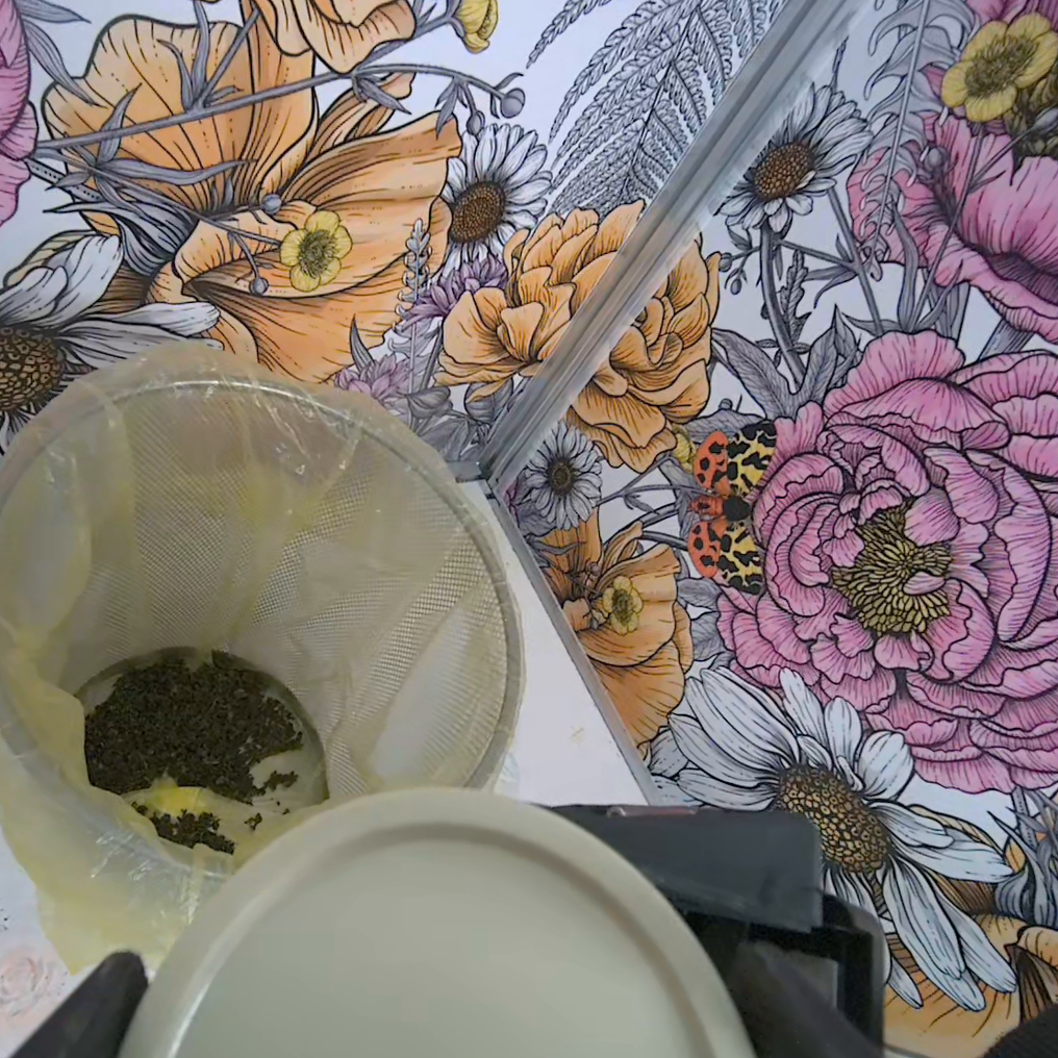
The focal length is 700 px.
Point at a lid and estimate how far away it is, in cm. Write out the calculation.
Pixel: (436, 1047)
Opposite edges: (135, 1017), (737, 1017)
Apparent size = 737 − 135 = 602 px
Physical size ≈ 7.5 cm
Depth = focal length × physical size ÷ apparent size = 700 × 7.5 ÷ 602 = 8.7 cm
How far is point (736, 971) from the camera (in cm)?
9.5
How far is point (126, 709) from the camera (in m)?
0.541
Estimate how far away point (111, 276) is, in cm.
49.3
